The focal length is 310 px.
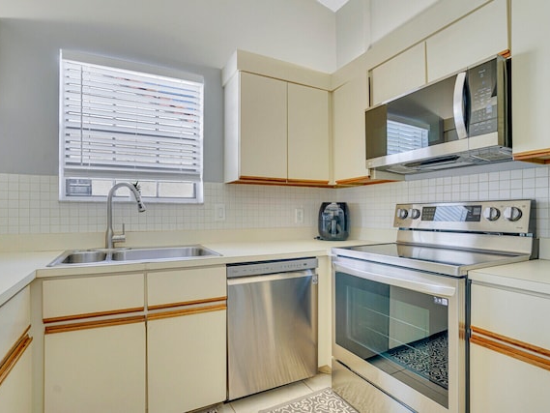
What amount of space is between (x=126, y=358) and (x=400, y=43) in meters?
2.19

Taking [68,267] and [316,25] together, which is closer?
[68,267]

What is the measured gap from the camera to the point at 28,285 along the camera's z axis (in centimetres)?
122

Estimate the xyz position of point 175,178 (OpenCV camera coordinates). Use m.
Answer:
(-0.71, -0.20, 2.19)

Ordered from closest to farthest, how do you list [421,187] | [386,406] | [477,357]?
[477,357] < [386,406] < [421,187]

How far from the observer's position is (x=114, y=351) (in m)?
1.38

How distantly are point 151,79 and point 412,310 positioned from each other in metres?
2.09

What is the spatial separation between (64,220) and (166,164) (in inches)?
27.8

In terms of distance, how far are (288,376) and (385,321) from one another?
0.67 metres

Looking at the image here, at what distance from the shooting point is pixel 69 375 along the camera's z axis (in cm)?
130

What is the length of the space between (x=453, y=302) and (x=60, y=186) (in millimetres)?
2129

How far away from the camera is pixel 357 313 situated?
5.64 ft

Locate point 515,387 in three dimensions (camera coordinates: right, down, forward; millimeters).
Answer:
(824, 620, 1094)

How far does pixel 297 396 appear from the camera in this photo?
1.80 m

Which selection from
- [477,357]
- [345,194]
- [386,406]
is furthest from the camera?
[345,194]

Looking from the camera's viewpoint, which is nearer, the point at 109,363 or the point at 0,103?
the point at 109,363

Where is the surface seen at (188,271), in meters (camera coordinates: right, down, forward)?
(-0.43, 0.32, 1.51)

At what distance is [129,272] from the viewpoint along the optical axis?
1395 millimetres

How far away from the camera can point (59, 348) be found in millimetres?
1287

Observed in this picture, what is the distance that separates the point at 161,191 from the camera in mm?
2149

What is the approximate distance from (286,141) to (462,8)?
1.17 metres

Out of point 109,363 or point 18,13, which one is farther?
point 18,13

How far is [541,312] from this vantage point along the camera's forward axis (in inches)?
40.5
